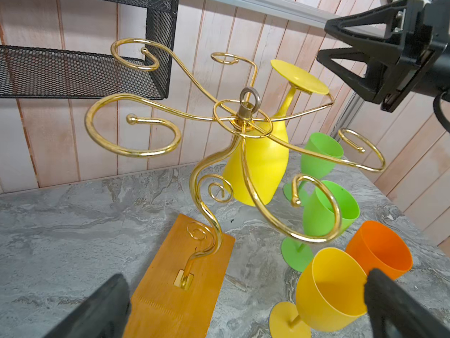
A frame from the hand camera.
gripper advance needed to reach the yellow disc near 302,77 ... 22 cm
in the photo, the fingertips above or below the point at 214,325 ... Above
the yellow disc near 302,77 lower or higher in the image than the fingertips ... Higher
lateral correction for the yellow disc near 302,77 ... Right
